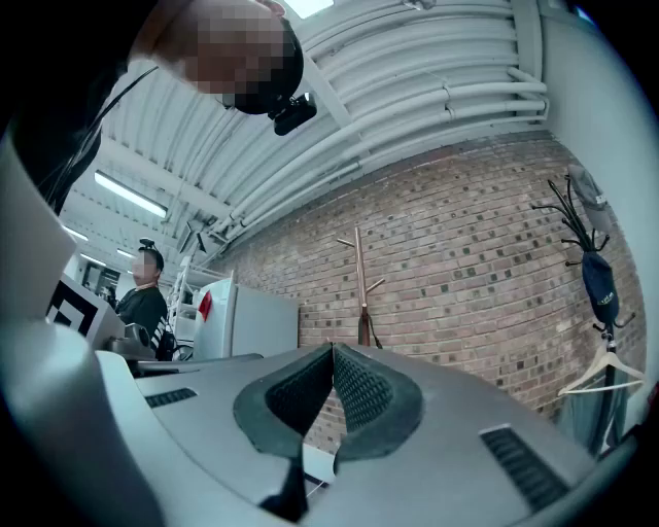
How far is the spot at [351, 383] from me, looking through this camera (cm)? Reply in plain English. Approximately 8.1 centimeters.
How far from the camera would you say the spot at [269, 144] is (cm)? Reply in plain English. Depth: 127.1 centimeters.
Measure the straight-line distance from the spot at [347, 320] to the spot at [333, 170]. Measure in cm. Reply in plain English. Somewhere around 122.2 centimeters.
